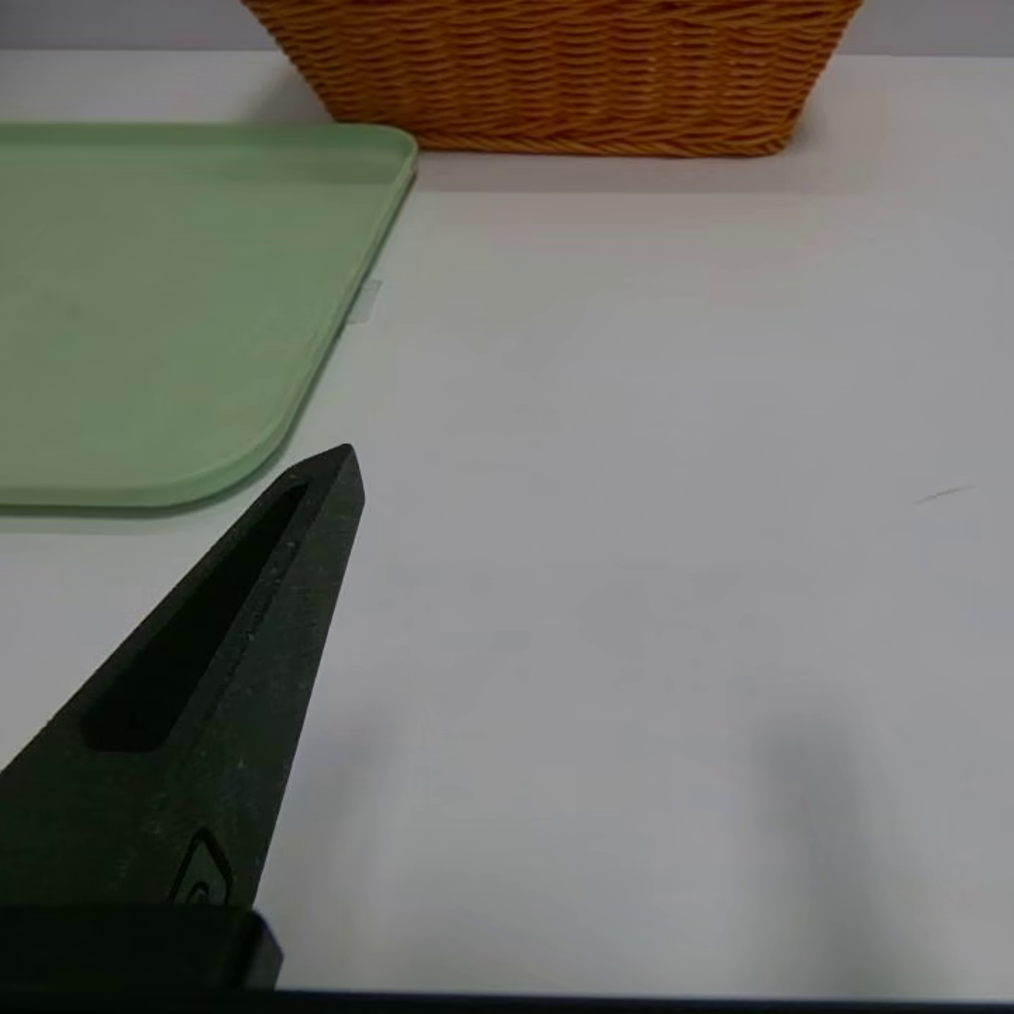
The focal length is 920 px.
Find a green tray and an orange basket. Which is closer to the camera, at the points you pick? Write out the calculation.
Green tray: at (35, 304), depth ≈ 34.0 cm
Orange basket: at (499, 75), depth ≈ 41.3 cm
Compare the depths: 34.0 < 41.3
Closer: green tray
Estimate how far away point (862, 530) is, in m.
0.26
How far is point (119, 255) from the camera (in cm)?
36.7
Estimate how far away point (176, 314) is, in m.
0.33
